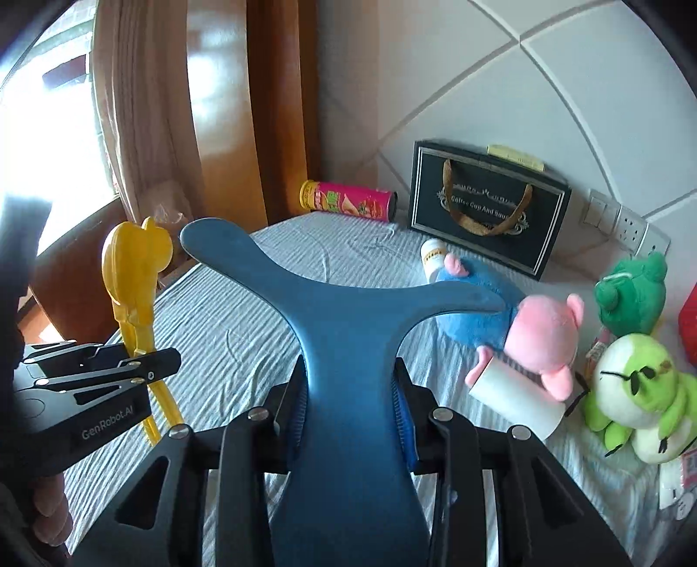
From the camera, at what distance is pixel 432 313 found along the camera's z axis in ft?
0.44

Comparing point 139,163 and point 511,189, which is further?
point 139,163

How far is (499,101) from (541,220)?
9.98 inches

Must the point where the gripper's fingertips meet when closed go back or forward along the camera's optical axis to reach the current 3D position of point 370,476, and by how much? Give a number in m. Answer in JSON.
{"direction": "back", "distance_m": 0.059}

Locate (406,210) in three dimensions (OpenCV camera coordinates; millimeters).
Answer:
(135, -194, 586)

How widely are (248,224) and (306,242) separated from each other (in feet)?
1.13

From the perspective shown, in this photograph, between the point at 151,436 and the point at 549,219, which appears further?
the point at 549,219

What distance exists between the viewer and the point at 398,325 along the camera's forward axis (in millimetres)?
124

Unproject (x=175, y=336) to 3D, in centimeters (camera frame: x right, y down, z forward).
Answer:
(-23.3, 5.6, 30.5)

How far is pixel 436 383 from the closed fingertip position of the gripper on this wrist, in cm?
16.6

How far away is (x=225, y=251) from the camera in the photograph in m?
0.15

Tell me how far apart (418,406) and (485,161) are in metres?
0.41

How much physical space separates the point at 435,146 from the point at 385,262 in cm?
22.0

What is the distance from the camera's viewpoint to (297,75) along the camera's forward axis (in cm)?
41.9

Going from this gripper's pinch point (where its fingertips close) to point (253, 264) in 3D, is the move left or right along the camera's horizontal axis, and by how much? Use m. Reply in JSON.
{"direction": "left", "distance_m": 0.057}

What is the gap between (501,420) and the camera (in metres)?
0.21

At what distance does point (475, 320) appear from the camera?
0.23 metres

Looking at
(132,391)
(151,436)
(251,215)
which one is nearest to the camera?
(132,391)

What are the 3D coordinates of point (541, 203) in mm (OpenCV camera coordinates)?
(302, -144, 319)

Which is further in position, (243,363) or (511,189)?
(511,189)

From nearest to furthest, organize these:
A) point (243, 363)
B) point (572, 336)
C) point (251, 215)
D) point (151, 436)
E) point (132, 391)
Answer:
1. point (132, 391)
2. point (151, 436)
3. point (572, 336)
4. point (243, 363)
5. point (251, 215)

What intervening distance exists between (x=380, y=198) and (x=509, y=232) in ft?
0.82

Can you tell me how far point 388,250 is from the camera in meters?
0.45

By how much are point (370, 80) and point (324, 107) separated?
0.475 ft

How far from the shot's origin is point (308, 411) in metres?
0.09

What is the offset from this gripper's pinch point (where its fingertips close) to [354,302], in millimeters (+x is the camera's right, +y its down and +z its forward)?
(2, -33, 4)

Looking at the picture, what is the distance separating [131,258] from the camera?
118 millimetres
